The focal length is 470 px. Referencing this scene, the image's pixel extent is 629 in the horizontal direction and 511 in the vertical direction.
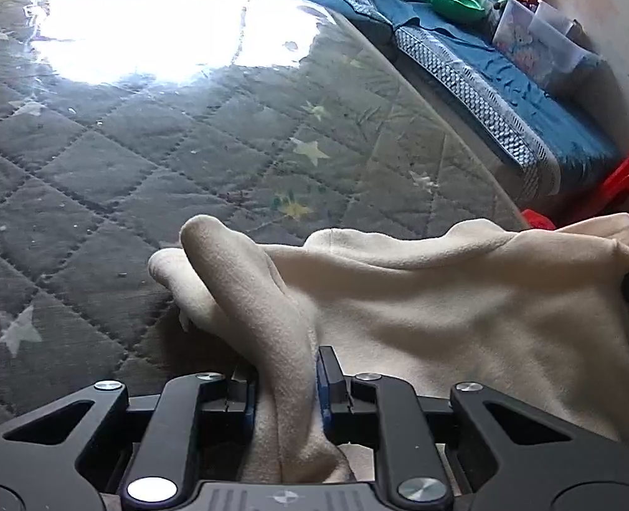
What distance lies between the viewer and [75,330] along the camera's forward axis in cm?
17.8

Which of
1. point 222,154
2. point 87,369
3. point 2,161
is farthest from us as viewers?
point 222,154

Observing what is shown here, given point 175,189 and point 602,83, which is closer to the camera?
point 175,189

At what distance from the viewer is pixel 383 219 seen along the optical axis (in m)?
0.292

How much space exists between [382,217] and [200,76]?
0.576 feet

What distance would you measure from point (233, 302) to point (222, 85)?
0.777 ft

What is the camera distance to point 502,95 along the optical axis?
137.9 cm

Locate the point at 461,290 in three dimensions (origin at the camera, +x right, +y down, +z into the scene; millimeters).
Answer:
(65, 16, 198)

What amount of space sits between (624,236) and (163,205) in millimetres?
259

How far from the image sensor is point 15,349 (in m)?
0.162

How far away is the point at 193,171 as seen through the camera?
26.4 cm

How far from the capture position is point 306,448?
0.416 ft

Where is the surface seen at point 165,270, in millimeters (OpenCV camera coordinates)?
(-65, 7, 198)

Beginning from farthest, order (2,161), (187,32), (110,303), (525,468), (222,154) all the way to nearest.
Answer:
1. (187,32)
2. (222,154)
3. (2,161)
4. (110,303)
5. (525,468)

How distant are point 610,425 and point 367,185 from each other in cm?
21.2

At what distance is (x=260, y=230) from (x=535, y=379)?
0.522 ft

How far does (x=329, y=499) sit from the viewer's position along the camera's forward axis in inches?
2.40

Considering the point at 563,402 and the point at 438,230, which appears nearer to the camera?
the point at 563,402

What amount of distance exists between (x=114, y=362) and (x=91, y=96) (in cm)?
19.5

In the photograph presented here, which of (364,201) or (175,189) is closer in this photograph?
(175,189)

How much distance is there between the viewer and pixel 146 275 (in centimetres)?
20.9

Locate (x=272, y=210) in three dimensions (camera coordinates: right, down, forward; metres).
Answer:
(-0.024, -0.025, 0.264)

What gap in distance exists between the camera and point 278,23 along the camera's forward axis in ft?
1.438
